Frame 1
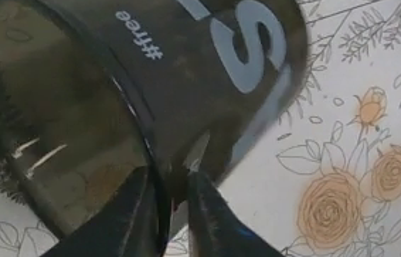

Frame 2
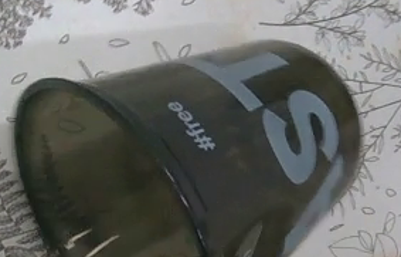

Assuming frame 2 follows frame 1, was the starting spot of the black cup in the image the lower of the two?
no
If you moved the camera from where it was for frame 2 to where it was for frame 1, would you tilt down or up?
down
